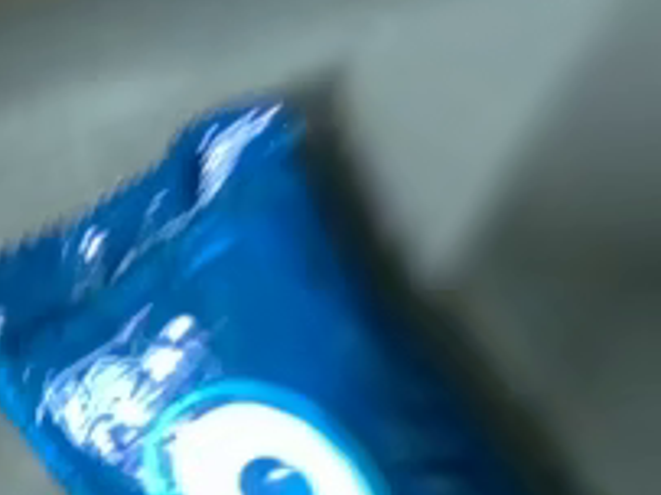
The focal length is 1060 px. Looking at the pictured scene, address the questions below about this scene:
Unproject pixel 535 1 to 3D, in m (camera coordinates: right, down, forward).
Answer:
(0.033, -0.040, 0.168)

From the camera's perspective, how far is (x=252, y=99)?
0.170 m

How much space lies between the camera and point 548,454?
0.568ft

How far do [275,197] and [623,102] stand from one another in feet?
0.193

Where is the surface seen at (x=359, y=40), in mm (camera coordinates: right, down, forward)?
(5, -33, 170)

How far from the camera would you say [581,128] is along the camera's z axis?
16.9 cm

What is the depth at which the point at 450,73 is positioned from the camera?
0.170 metres

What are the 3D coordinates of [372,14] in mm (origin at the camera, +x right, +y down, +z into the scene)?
(7, -37, 169)

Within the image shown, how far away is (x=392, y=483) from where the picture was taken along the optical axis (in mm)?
154

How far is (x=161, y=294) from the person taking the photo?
0.155 m

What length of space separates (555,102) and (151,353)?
74 millimetres

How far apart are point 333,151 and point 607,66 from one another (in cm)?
4.6

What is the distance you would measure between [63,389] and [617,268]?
88mm

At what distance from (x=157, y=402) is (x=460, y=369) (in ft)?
0.164

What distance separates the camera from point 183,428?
0.503ft

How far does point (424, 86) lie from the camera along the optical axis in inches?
6.70

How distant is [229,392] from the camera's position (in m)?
0.153
